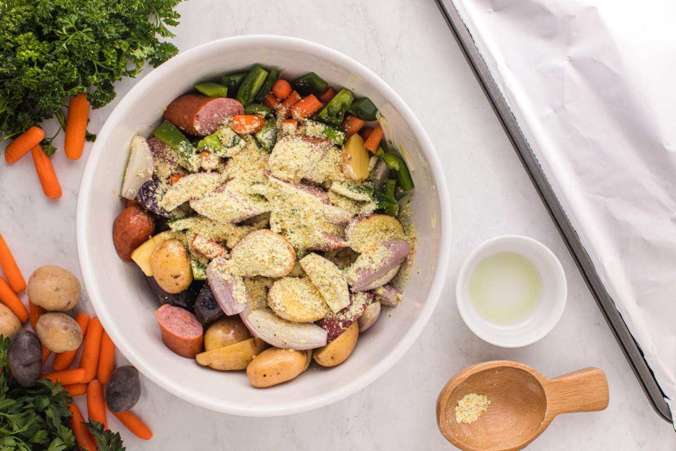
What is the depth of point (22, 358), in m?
0.921
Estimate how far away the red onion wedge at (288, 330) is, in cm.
85.5
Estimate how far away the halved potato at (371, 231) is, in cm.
86.7
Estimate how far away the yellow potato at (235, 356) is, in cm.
86.7
